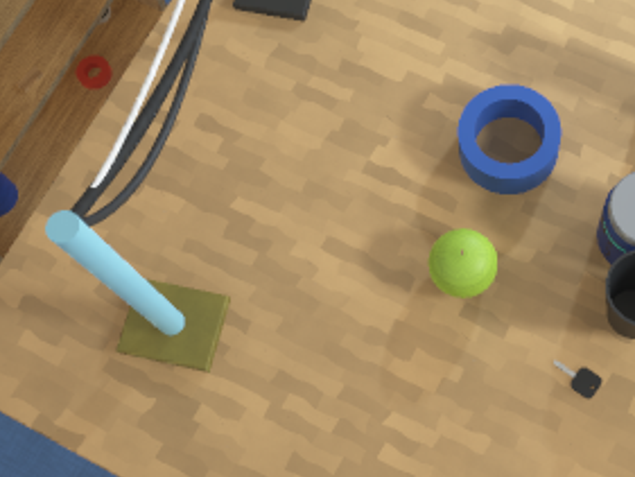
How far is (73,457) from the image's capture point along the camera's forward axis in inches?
76.26

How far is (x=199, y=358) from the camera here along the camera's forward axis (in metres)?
1.150

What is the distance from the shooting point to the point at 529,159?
3.706ft

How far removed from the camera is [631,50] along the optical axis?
3.947 feet

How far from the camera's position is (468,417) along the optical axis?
1103mm

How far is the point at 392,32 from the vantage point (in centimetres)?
125.4

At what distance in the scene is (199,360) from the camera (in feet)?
3.770

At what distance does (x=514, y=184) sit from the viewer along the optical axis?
114.1 cm

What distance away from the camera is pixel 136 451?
114.5cm
